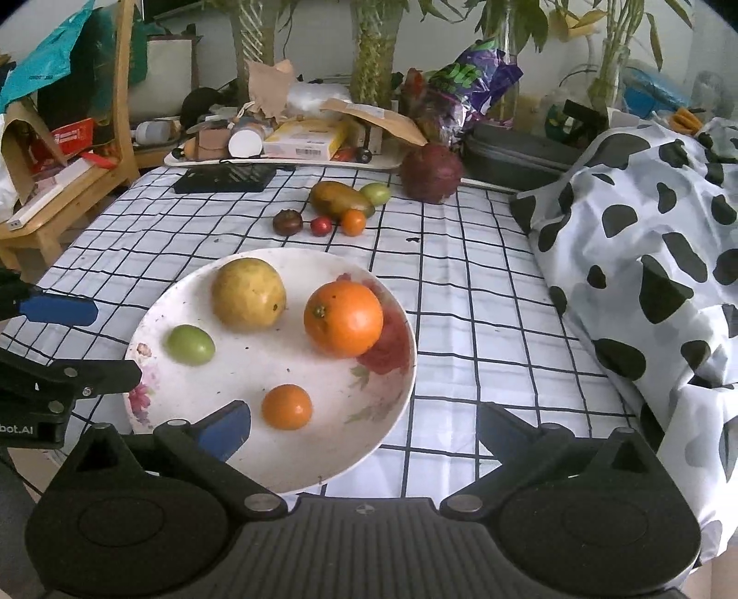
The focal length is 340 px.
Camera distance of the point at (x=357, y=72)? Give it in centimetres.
48.9
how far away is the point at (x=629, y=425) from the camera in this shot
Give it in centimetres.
21.0
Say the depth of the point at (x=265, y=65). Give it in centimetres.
46.2
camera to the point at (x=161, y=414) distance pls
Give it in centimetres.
19.4
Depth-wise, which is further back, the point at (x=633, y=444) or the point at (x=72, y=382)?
point at (x=72, y=382)
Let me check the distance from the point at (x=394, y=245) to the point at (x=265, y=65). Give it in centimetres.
43.5
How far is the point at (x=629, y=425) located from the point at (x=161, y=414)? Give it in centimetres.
35.0
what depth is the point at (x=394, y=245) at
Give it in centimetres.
34.5
